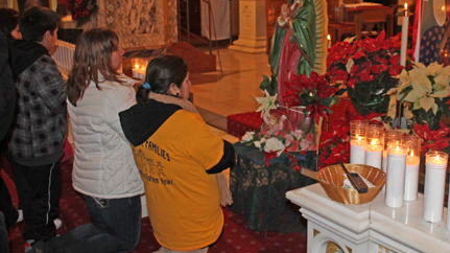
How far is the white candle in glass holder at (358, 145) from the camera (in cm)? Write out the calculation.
Opposite edges: (359, 120), (358, 164)
Physical size ≈ 19.2 cm
Apparent size = √((359 - 358)² + (164 - 120)²) = 44 px
Focal length ≈ 510 px
Distance from the camera = focal length · physical size / apparent size = 510 · 19.2 / 44 = 222.5 cm
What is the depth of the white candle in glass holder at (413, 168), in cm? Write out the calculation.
Opposite edges: (413, 134), (411, 200)
Physical size ≈ 25.9 cm
Apparent size = √((413 - 411)² + (200 - 134)²) = 66 px
Distance from the camera = focal length · physical size / apparent size = 510 · 25.9 / 66 = 200.1 cm
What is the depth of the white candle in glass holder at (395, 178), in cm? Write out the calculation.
Opposite edges: (397, 140), (394, 207)
Physical size ≈ 25.9 cm
Apparent size = √((397 - 394)² + (207 - 140)²) = 67 px
Distance from the camera = focal length · physical size / apparent size = 510 · 25.9 / 67 = 197.1 cm
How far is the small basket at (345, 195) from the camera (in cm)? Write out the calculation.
Opposite edges: (316, 178), (386, 181)
Physical size ≈ 27.4 cm
Apparent size = √((386 - 316)² + (181 - 178)²) = 70 px
Distance from the camera = focal length · physical size / apparent size = 510 · 27.4 / 70 = 199.6 cm
